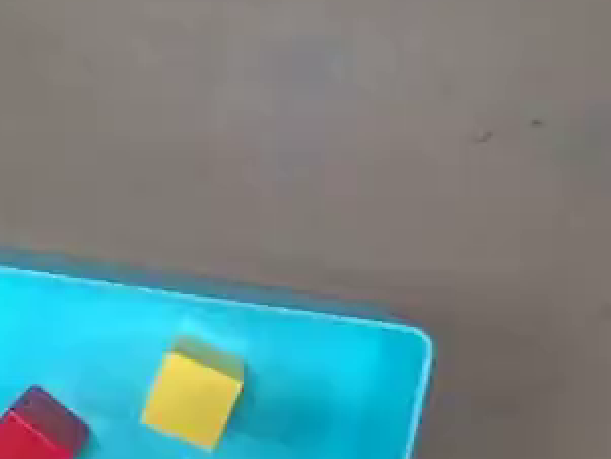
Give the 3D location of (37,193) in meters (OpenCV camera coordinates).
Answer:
(-0.171, -0.022, 0.505)

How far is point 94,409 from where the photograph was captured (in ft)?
1.70

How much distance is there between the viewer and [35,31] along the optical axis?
496 millimetres

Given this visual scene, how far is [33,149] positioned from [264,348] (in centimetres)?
19.6

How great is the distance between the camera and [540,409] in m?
0.53

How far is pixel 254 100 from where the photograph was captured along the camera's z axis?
0.51 metres

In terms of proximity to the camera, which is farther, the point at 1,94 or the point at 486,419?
the point at 486,419

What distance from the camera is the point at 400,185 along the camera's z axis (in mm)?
514

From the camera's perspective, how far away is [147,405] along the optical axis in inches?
18.74

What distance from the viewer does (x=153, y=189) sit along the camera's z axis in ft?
1.67

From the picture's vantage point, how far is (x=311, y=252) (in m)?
0.52

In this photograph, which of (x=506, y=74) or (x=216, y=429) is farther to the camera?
(x=506, y=74)

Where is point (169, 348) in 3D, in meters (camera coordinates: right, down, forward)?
(-0.089, 0.078, 0.508)

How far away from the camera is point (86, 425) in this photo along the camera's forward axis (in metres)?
0.52

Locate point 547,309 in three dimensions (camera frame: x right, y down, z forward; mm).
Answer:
(162, 54, 526)

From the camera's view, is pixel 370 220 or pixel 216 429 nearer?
pixel 216 429

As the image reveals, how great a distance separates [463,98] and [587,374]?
8.09 inches

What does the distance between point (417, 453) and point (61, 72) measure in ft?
1.12

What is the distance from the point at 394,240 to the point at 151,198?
0.525 ft

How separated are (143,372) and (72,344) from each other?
0.05m

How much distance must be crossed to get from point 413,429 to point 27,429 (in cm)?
23.4
